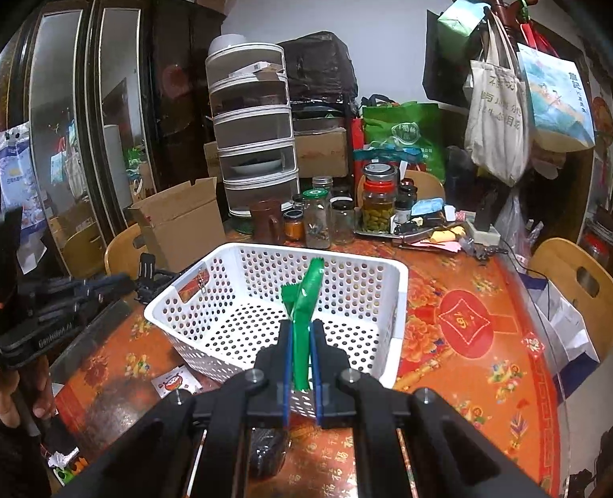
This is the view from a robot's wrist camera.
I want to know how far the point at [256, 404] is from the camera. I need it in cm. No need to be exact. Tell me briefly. Somewhere near 6 centimetres.
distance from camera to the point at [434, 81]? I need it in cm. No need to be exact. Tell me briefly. 63 centimetres or so.
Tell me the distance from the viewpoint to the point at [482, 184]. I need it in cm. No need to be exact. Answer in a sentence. I'd say 87 centimetres.
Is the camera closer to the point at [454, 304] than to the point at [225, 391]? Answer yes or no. no
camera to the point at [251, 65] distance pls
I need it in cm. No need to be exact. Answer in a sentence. That's 50 centimetres.
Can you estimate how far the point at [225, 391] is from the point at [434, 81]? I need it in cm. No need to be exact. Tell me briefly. Around 99 centimetres.
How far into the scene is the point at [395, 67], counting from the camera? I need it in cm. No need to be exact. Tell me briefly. Roughly 101 centimetres from the viewpoint.
